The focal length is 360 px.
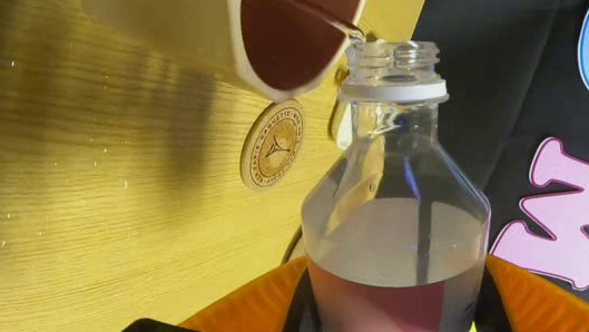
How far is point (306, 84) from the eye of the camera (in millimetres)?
114

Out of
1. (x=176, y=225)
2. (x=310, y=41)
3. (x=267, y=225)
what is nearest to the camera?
(x=310, y=41)

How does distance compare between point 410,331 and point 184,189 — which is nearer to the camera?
point 410,331

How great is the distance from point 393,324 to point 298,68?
9.9 centimetres

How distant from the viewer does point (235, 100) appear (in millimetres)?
247

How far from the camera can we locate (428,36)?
0.65m

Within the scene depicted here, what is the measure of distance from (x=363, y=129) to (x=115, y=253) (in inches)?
6.80

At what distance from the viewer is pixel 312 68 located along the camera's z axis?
11.8 cm

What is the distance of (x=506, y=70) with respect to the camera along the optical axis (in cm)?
59.6

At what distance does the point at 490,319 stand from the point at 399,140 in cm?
7.3

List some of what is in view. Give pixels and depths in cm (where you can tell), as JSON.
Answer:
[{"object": "thin stream", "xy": [310, 8], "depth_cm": 13.0}, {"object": "coaster", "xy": [272, 142], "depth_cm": 28.9}, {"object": "table", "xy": [49, 191]}, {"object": "bottle", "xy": [396, 224], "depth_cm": 9.5}]

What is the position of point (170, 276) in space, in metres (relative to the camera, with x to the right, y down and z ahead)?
(-0.094, 0.092, 0.243)

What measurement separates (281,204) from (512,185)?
0.52 m

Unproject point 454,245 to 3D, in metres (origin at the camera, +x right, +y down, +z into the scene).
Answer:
(0.043, 0.027, 0.094)

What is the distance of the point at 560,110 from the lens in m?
0.56

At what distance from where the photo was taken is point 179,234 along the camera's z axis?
9.46 inches

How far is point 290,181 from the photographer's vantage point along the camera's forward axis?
35.2 cm

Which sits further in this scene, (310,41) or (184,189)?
(184,189)
